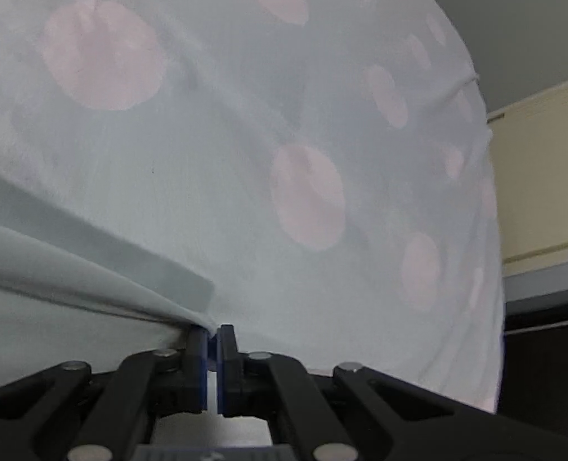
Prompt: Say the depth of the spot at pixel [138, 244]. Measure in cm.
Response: 17.3

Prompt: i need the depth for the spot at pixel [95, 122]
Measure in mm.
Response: 171

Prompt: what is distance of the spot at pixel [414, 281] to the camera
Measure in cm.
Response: 33.4

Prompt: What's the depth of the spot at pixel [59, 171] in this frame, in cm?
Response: 15.4

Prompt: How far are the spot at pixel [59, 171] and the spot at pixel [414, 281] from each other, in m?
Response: 0.277

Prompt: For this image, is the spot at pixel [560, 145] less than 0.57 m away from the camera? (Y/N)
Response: N

